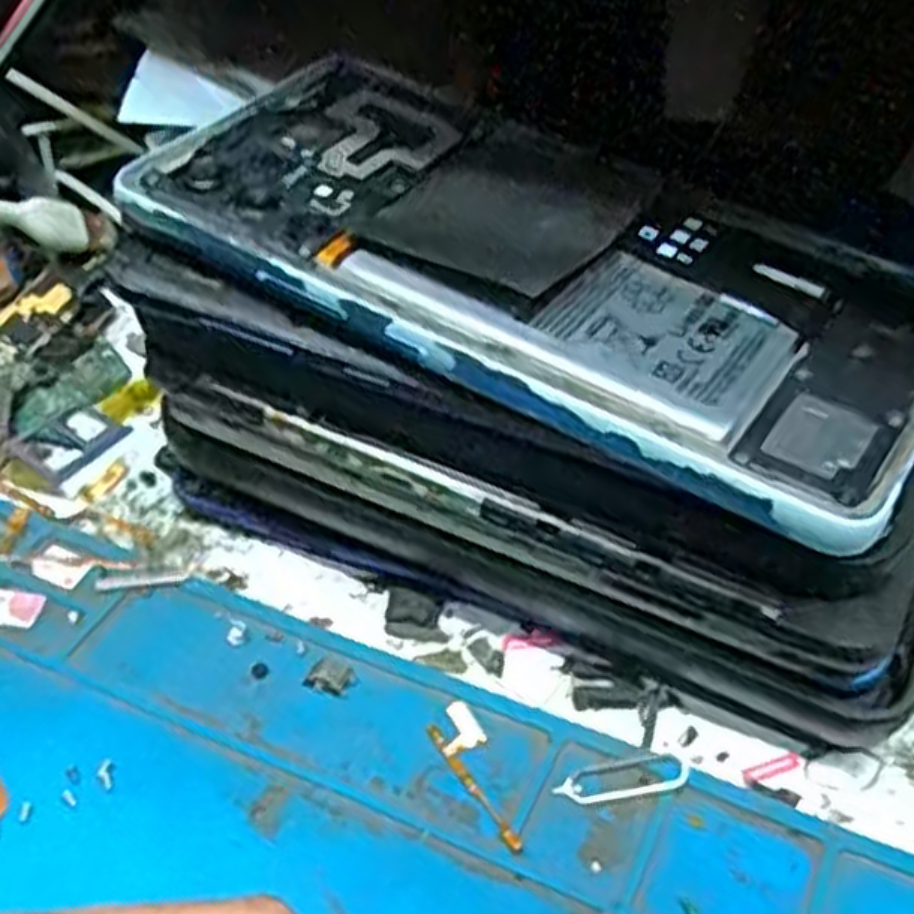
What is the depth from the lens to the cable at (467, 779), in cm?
20.9
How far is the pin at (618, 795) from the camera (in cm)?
20.9
